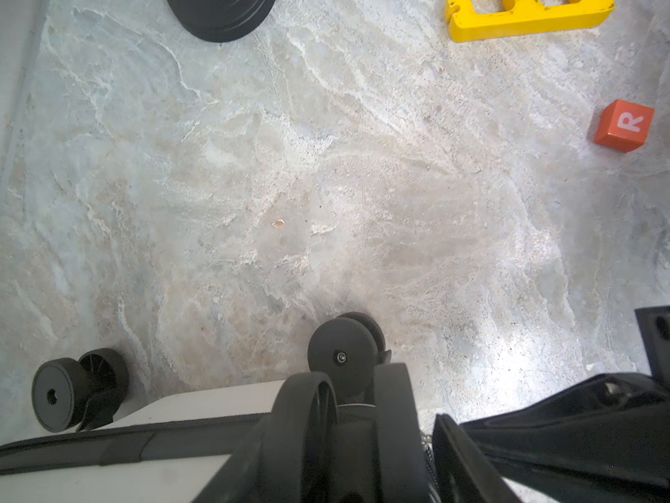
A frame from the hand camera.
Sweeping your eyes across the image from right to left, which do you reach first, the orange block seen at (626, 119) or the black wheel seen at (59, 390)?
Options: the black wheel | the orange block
the orange block
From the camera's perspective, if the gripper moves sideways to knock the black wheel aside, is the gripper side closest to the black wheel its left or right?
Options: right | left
left
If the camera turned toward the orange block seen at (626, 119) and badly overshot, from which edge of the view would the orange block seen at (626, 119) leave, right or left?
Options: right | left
left
